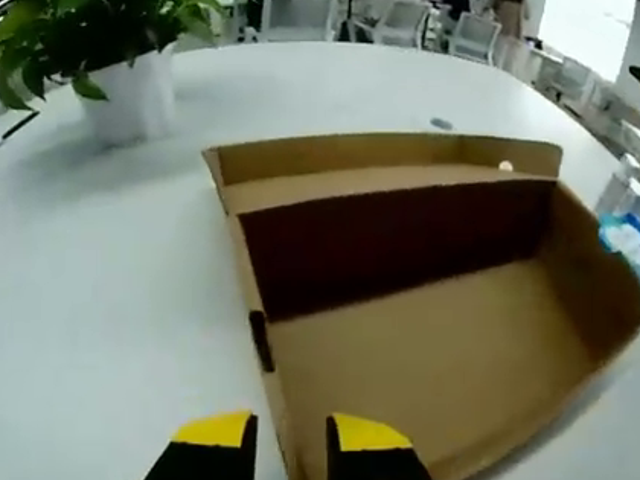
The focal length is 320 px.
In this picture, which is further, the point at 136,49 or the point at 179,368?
the point at 136,49

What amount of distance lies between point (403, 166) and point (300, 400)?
281 millimetres

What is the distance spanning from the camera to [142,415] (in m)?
0.167

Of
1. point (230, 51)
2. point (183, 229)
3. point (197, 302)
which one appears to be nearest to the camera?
point (197, 302)

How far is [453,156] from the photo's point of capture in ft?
1.256

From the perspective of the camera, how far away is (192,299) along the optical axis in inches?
9.20

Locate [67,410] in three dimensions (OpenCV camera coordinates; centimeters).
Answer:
(-18.1, 12.1, 15.5)

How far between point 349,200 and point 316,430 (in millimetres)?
142

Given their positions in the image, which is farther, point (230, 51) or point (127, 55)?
point (230, 51)

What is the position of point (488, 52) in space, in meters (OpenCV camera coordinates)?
(1.741, -1.927, 2.551)

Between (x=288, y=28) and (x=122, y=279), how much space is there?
80.73 inches

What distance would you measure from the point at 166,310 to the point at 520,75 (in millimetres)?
4340

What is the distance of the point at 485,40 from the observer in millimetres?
2444

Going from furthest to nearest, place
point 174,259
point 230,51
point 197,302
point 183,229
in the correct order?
point 230,51 → point 183,229 → point 174,259 → point 197,302

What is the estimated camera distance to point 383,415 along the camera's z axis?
0.181 metres

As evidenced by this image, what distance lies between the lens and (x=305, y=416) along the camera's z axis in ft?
0.585

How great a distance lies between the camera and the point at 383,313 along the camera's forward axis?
0.234 m

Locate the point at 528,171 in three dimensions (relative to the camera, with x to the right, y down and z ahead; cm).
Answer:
(22.3, -7.7, 28.8)

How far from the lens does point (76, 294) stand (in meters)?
0.222

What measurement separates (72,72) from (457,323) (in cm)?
47.8

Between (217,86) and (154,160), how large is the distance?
26.7cm

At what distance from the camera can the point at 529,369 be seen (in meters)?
0.204
